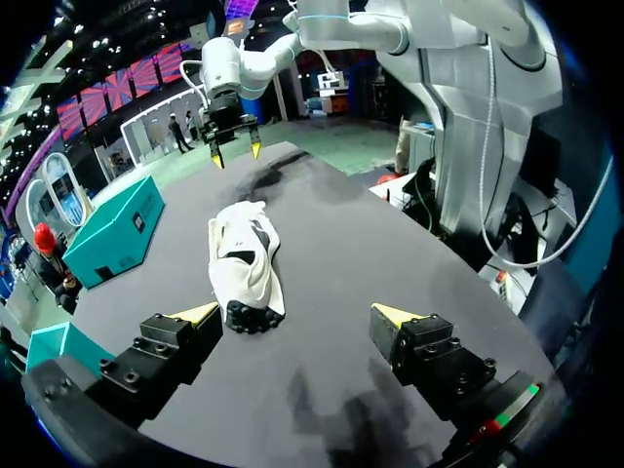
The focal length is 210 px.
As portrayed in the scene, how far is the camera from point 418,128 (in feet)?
3.485

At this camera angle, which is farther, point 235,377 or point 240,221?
point 240,221

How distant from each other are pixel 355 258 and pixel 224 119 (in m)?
0.402

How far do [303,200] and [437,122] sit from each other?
546 mm

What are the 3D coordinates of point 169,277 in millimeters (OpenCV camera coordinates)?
(-297, 96, 374)

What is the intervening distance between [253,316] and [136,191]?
56.5 centimetres

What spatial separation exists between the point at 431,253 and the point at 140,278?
0.636 meters

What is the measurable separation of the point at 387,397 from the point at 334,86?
249.76 inches

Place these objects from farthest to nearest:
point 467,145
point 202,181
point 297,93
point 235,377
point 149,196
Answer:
point 297,93
point 202,181
point 149,196
point 467,145
point 235,377

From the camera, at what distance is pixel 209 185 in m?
0.735

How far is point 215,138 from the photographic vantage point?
432mm

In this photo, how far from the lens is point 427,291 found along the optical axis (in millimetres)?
262

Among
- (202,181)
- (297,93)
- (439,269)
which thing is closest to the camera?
(439,269)

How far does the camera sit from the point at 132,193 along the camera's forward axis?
58.2 cm

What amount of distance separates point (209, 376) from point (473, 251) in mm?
809

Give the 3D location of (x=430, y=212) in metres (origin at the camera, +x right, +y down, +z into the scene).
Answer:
(0.504, -0.086, 0.717)

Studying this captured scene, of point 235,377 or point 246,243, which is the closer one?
point 235,377

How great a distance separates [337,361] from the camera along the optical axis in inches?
8.43

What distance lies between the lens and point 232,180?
0.717m

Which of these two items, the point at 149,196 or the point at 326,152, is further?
the point at 326,152

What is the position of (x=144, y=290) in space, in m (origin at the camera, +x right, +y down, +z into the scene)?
(-0.364, 0.129, 0.352)

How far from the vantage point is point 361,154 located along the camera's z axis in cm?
269.1

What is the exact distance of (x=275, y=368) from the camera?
0.217 m
